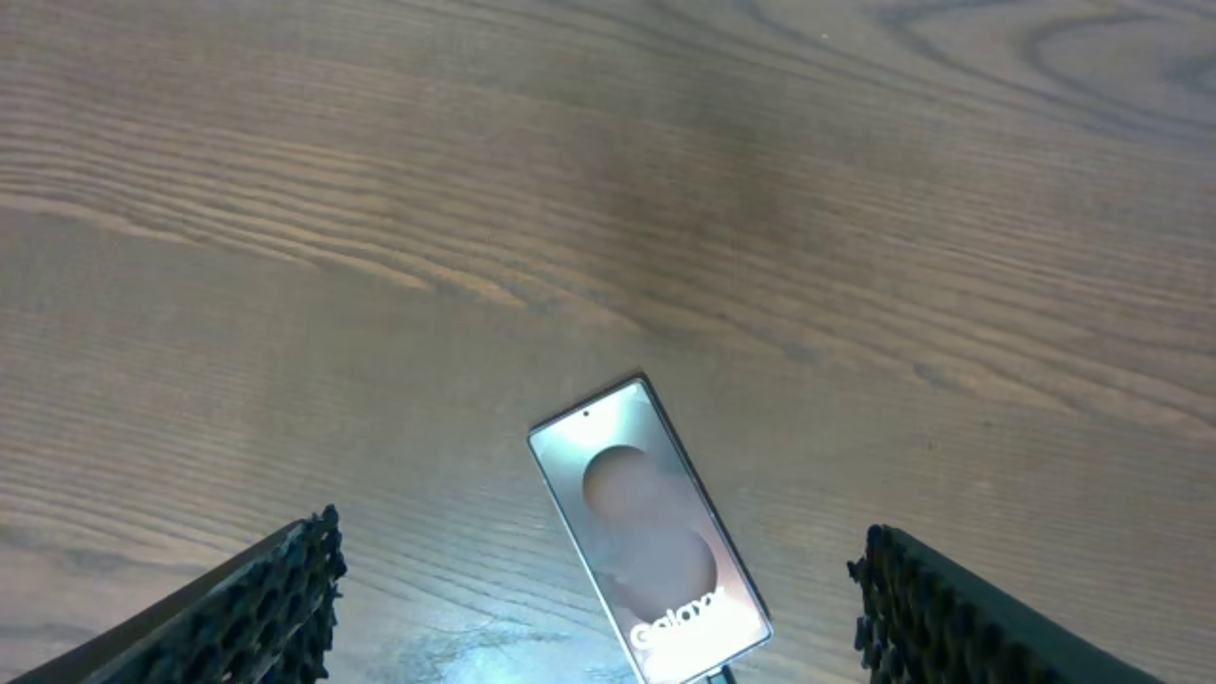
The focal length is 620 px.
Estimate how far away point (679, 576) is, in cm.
35.1
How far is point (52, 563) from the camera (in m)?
0.35
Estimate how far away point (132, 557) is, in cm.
35.6
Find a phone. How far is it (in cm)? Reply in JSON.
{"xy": [681, 601], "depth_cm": 35.0}
